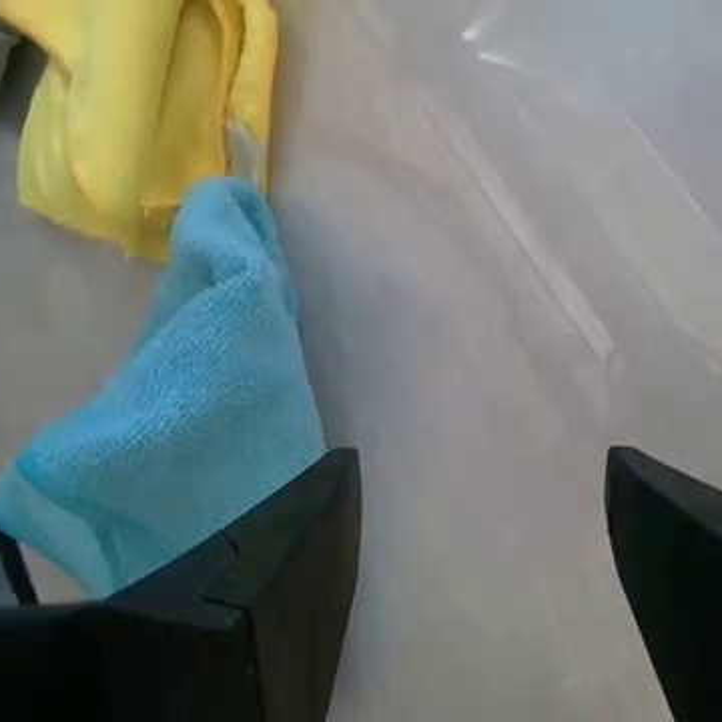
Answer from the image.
Q1. After a 37 centimetres push forward along its pointing axis, is the end effector still shy of the yellow towel at (x=147, y=101)? Yes or no?
A1. no

Q2. After a 20 centimetres push forward along its pointing axis, is the end effector still shy of the cyan towel at (x=179, y=430)? Yes or no?
A2. no

Q3. How far left or right of the fingertips is the cyan towel at (x=179, y=430), in centimetres?
A3. 8.2 centimetres left

